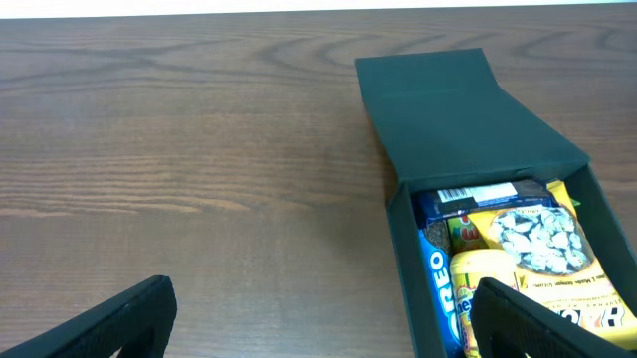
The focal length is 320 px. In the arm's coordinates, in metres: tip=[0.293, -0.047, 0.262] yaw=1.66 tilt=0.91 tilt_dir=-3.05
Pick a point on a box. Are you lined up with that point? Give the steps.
Box: pixel (465, 139)
Going straight down, the gripper lands at: (316, 324)
Gap right in the image: about 0.167 m
Gap up in the image: about 0.193 m
Image right, in the arm's axes = (cos(yaw), sin(yaw)) = (cos(1.66), sin(1.66)) = (-0.089, 0.996)
Image up, in the arm's axes = (-sin(yaw), cos(yaw)) = (-0.996, -0.089)
Move = gap right * image right + gap up * image up = 0.167 * (-0.089, 0.996) + 0.193 * (-0.996, -0.089) = (-0.207, 0.149) m
Target = tip + move = (0.293, -0.047) + (-0.207, 0.149) = (0.086, 0.102) m
Distance to move = sqrt((-0.207)^2 + 0.149^2) = 0.255 m
Lined up (within 0.02 m)? 0.255 >= 0.02, so no
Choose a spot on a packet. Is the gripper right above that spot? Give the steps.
Packet: pixel (535, 232)
Going straight down, the gripper lands at: (316, 324)
Gap right in the image: about 0.216 m
Gap up in the image: about 0.083 m
Image right, in the arm's axes = (cos(yaw), sin(yaw)) = (cos(1.66), sin(1.66)) = (-0.089, 0.996)
Image up, in the arm's axes = (-sin(yaw), cos(yaw)) = (-0.996, -0.089)
Move = gap right * image right + gap up * image up = 0.216 * (-0.089, 0.996) + 0.083 * (-0.996, -0.089) = (-0.102, 0.208) m
Target = tip + move = (0.293, -0.047) + (-0.102, 0.208) = (0.191, 0.161) m
Distance to move = sqrt((-0.102)^2 + 0.208^2) = 0.232 m
Lined up (within 0.02 m)? 0.232 >= 0.02, so no
